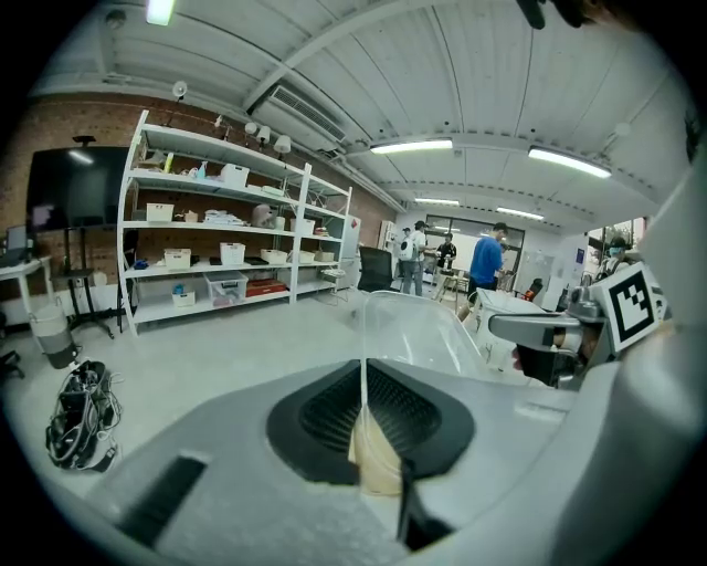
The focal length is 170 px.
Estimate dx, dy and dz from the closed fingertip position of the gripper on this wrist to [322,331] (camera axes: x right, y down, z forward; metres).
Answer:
(-0.391, 0.501, 1.607)

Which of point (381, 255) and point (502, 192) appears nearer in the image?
point (381, 255)

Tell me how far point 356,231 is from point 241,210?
196.0 centimetres

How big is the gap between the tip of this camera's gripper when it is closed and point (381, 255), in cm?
181.2

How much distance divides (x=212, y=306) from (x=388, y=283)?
1.944 metres

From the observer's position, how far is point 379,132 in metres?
2.055

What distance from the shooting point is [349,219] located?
112.56 inches

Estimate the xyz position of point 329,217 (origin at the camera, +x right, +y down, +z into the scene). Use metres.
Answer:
(-0.507, -1.120, 2.886)

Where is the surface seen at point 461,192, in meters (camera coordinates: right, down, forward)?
(2.305, -1.932, 3.144)

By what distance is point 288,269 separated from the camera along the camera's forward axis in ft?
8.432

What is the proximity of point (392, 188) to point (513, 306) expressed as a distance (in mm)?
3967

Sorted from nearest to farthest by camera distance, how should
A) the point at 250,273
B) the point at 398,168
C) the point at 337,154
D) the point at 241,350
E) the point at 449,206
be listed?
the point at 241,350 → the point at 250,273 → the point at 337,154 → the point at 398,168 → the point at 449,206

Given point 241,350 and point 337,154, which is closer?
point 241,350

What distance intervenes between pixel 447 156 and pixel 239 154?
9.947 ft

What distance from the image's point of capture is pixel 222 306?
1.425m

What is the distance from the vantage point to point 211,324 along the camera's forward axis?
1318mm

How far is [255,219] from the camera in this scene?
1.649m

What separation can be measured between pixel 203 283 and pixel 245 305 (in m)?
0.589

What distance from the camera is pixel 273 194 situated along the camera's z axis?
5.325 ft

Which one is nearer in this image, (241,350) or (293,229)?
(241,350)

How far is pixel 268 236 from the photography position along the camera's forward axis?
7.324 ft

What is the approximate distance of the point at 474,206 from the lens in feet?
13.410

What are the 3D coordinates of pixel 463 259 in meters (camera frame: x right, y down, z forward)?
(3.322, -0.631, 4.743)

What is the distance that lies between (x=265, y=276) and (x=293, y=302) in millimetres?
625

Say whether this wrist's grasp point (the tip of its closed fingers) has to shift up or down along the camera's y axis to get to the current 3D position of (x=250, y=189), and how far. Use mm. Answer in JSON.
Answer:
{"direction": "up", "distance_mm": 981}

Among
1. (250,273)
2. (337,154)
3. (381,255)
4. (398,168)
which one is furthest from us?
(398,168)

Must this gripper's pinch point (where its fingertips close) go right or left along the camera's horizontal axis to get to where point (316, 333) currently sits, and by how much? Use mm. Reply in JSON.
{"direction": "left", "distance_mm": 436}
